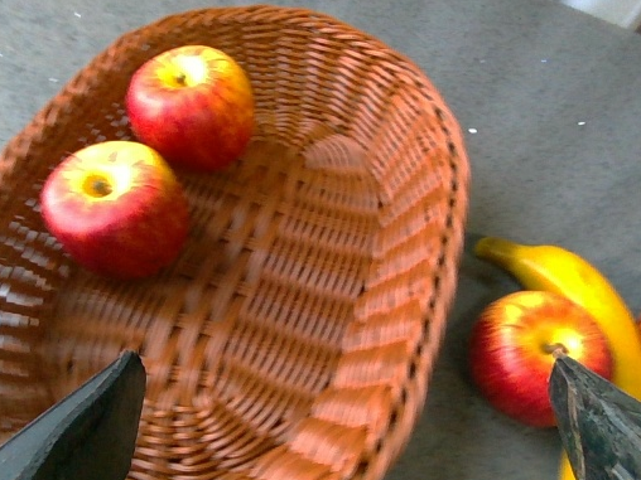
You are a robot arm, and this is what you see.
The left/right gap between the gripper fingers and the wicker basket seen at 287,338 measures 1.5 centimeters to the left.
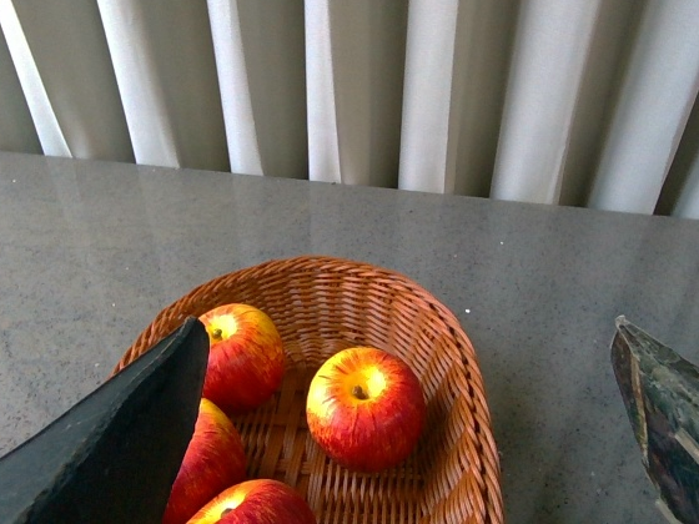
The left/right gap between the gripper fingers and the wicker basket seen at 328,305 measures 3.5 centimeters to the left.
